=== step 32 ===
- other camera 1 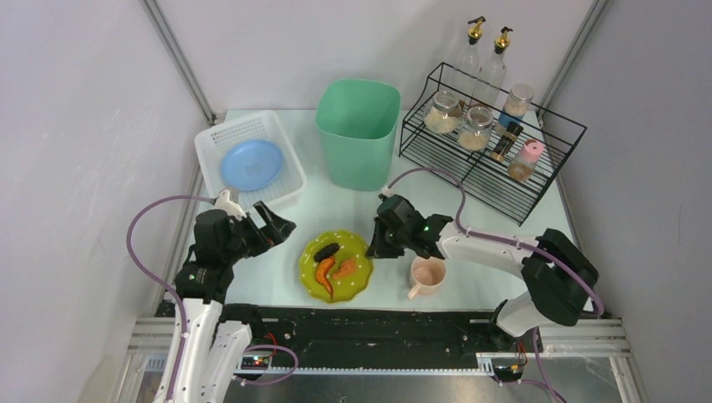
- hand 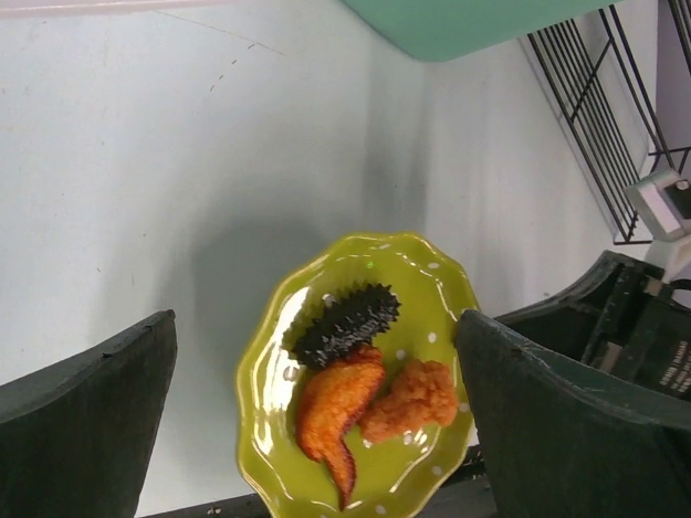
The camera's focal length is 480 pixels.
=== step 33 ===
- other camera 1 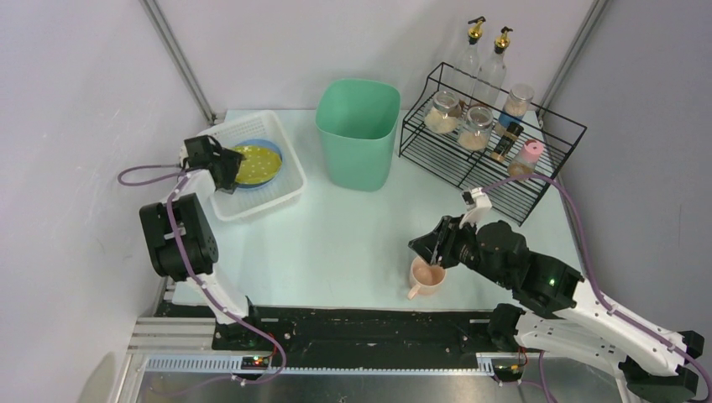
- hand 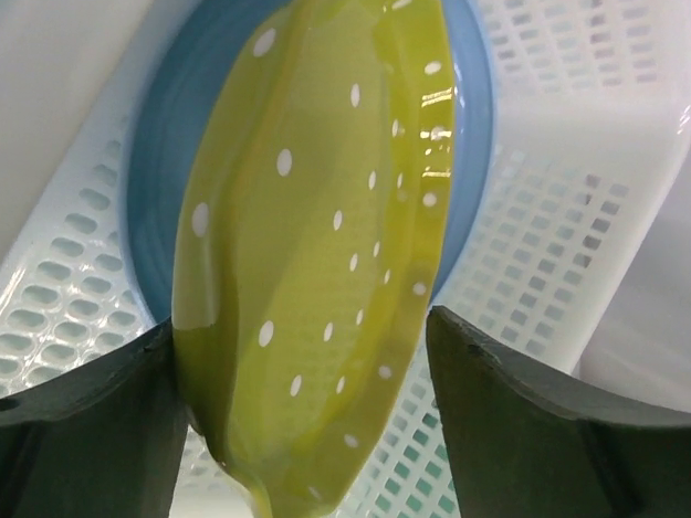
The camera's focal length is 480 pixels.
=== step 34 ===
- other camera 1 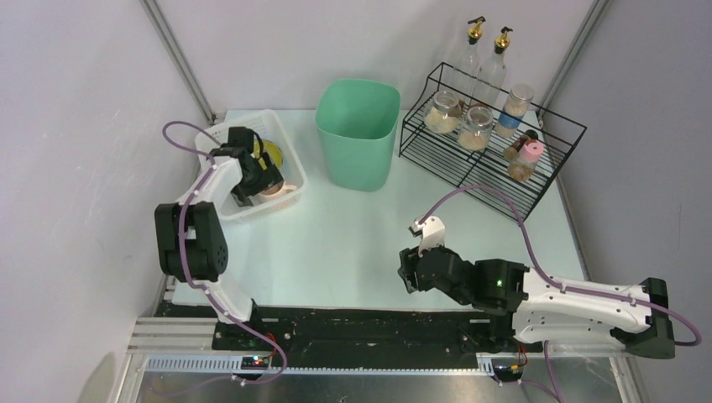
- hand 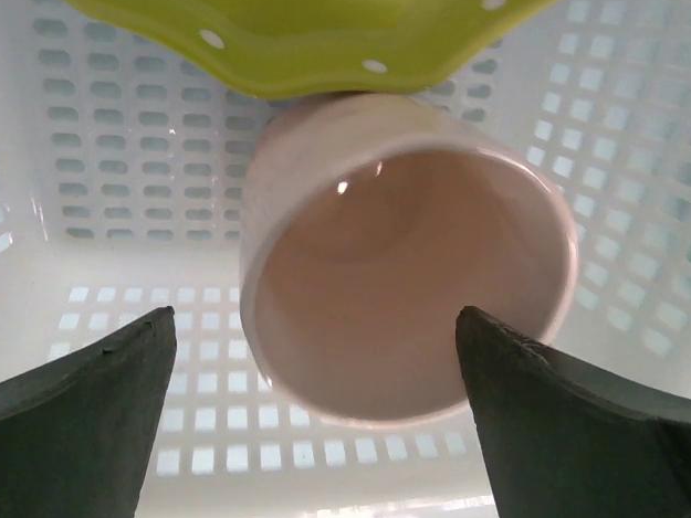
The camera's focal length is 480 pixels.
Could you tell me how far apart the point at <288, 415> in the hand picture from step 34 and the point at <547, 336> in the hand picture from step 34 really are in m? 0.086 m
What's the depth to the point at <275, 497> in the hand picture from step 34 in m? 0.140 m
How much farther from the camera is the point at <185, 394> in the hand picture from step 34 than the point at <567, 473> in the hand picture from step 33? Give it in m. 0.092 m
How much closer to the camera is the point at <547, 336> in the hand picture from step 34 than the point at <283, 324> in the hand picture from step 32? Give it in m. 0.142 m
